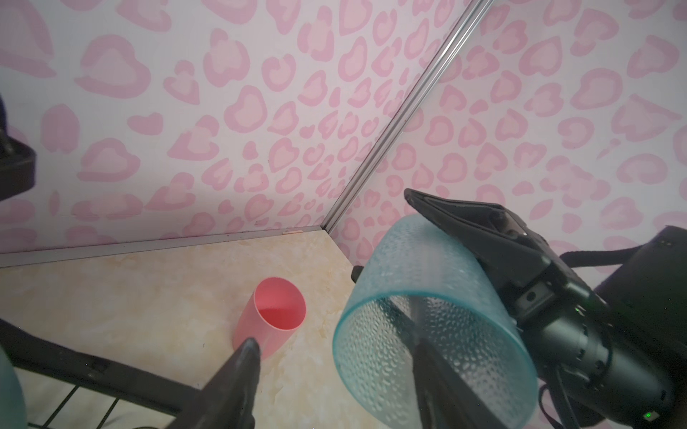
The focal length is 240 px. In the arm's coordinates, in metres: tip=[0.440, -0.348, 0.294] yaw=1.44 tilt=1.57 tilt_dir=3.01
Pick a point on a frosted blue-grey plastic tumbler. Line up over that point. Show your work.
Frosted blue-grey plastic tumbler: pixel (423, 271)
Spot straight below the gripper: below the image
Gap right in the image ≈ 0.025 m
Gap up in the image ≈ 0.024 m
Image right, in the arm's axes = (cos(yaw), sin(yaw)) = (cos(1.44), sin(1.44)) = (0.130, 0.991)
Image up, in the arm's axes = (-sin(yaw), cos(yaw)) = (-0.991, 0.130)
Move = gap right · image right + gap up · image up = 0.025 · (0.130, 0.991) + 0.024 · (-0.991, 0.130) = (-0.021, 0.028) m
Target = tip + move = (0.440, -0.348) + (-0.021, 0.028) = (0.419, -0.320) m
Length of the move = √((-0.021)² + 0.028²) = 0.035 m
Lined up before the move (within 0.02 m)? 0.035 ≥ 0.02, so no
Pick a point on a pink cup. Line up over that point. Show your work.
Pink cup: pixel (284, 315)
Spot straight below the gripper: below the image
Gap right in the image ≈ 0.052 m
Gap up in the image ≈ 0.209 m
Image right, in the arm's axes = (cos(yaw), sin(yaw)) = (cos(1.44), sin(1.44)) = (0.130, 0.991)
Image up, in the arm's axes = (-sin(yaw), cos(yaw)) = (-0.991, 0.130)
Move = gap right · image right + gap up · image up = 0.052 · (0.130, 0.991) + 0.209 · (-0.991, 0.130) = (-0.200, 0.079) m
Target = tip + move = (0.440, -0.348) + (-0.200, 0.079) = (0.240, -0.269) m
Length of the move = √((-0.200)² + 0.079²) = 0.215 m
Lined up before the move (within 0.02 m)? 0.215 ≥ 0.02, so no
